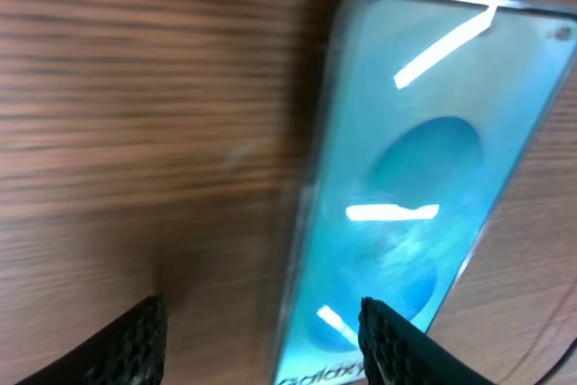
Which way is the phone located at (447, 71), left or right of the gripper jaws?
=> right
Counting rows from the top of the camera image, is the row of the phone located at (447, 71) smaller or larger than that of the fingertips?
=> smaller
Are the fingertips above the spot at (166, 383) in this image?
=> yes
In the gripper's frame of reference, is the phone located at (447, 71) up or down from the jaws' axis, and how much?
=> up by 63 millimetres
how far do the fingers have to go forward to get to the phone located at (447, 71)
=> about 13 millimetres
